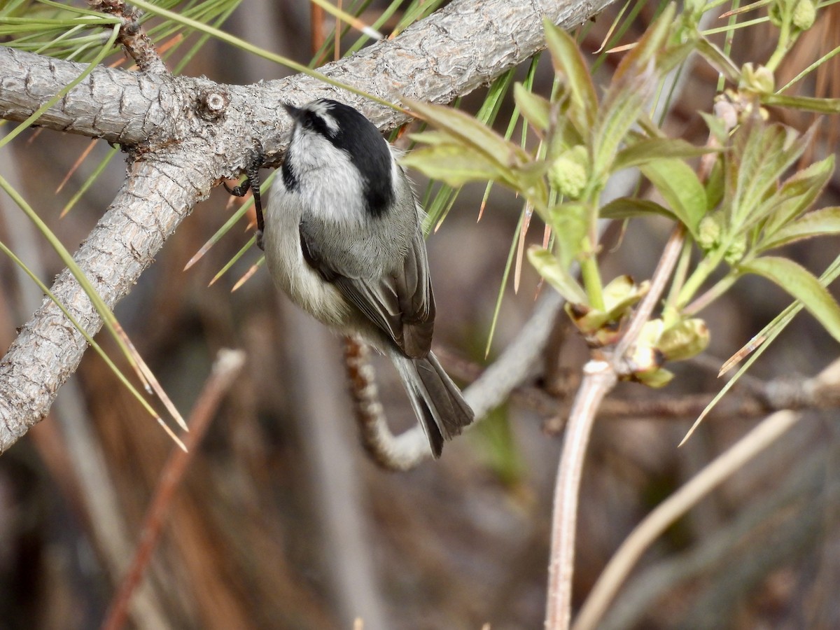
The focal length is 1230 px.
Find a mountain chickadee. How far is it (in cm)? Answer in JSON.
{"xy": [358, 253], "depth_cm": 38.6}
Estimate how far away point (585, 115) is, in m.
0.201
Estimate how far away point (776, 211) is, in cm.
20.8
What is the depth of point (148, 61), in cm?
26.3
